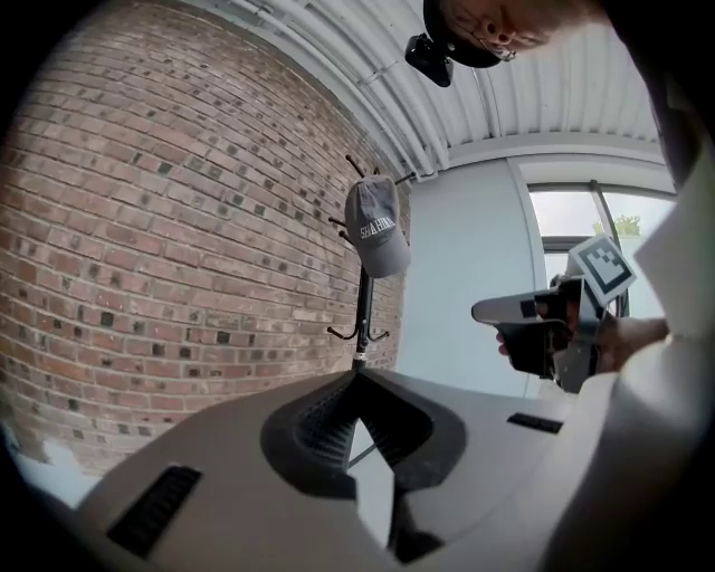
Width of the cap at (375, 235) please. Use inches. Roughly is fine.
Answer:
5in
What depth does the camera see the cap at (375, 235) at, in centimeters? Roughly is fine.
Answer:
38cm
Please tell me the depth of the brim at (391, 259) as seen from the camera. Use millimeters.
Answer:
397mm
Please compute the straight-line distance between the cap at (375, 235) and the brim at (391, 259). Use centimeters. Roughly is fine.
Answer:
7cm
